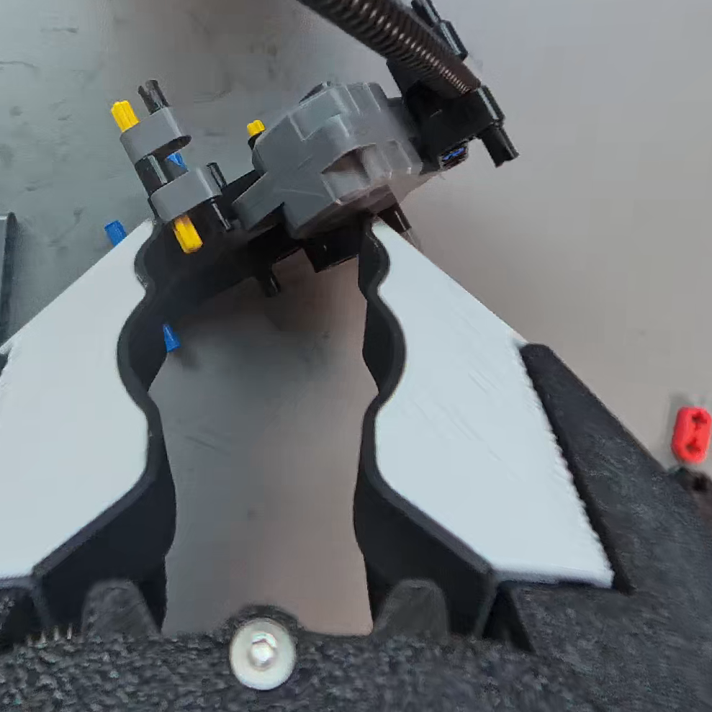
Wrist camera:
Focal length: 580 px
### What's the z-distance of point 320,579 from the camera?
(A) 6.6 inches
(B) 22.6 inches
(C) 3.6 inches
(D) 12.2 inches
A

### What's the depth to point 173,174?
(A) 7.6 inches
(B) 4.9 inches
B

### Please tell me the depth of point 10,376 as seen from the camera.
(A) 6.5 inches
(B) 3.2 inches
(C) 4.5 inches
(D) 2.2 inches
B

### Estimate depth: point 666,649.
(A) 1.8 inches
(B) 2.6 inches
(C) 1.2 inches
B

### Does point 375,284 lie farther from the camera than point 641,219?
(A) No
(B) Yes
A

